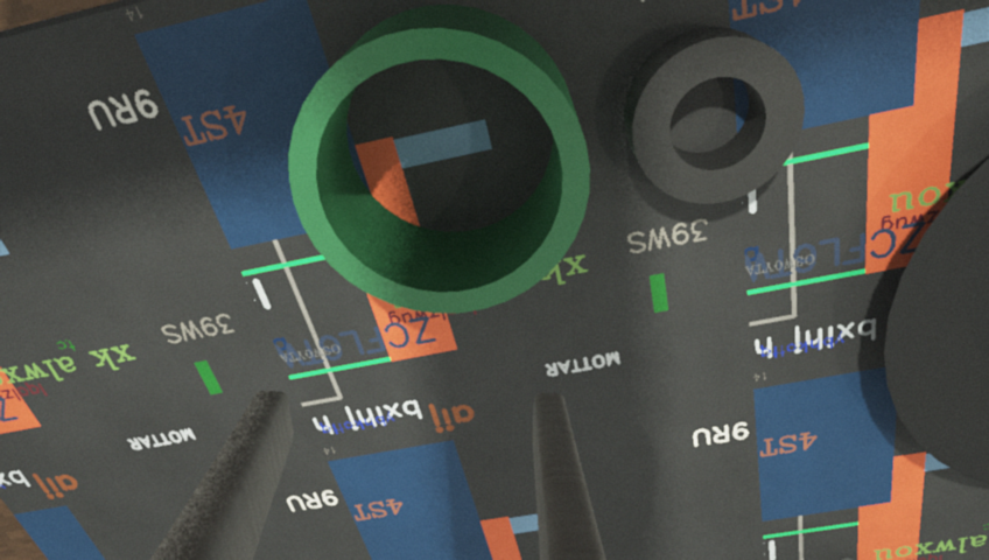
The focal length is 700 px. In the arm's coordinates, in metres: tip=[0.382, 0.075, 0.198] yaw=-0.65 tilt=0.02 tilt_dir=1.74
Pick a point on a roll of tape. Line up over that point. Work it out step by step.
Roll of tape: at (405, 246)
Where the gripper would land: (460, 138)
Offset right in the picture ≈ -0.020 m
Offset up in the picture ≈ -0.035 m
Picture right, in the arm's axes = (cos(yaw), sin(yaw)) = (cos(-0.65), sin(-0.65)) = (0.796, -0.605)
Picture up, in the arm's axes = (-sin(yaw), cos(yaw)) = (0.605, 0.796)
Move = offset right × picture right + offset up × picture up = -0.020 × (0.796, -0.605) + (-0.035) × (0.605, 0.796) = (-0.037, -0.016) m
Target = tip + move = (0.382, 0.075) + (-0.037, -0.016) = (0.345, 0.059) m
Distance to move = √((-0.037)² + (-0.016)²) = 0.040 m
Already lined up (within 0.02 m)? 0.040 ≥ 0.02, so no
